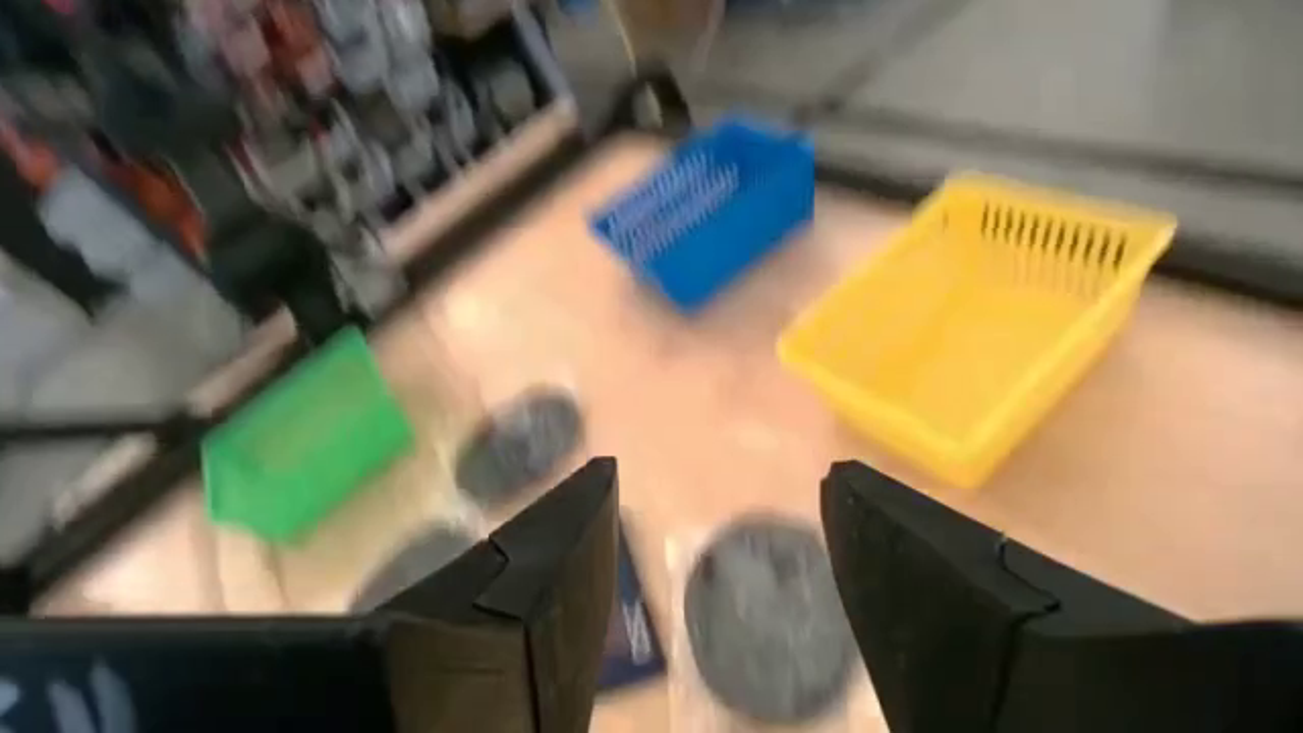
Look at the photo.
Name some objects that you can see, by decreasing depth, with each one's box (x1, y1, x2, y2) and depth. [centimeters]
1. green plastic basket: [202, 328, 415, 544], 56.8 cm
2. blue plastic basket: [590, 120, 814, 312], 55.4 cm
3. gray round disc: [456, 389, 582, 505], 44.3 cm
4. yellow plastic basket: [778, 173, 1175, 487], 35.7 cm
5. dark blue box: [599, 525, 666, 692], 32.4 cm
6. gray round disc: [684, 515, 855, 725], 30.1 cm

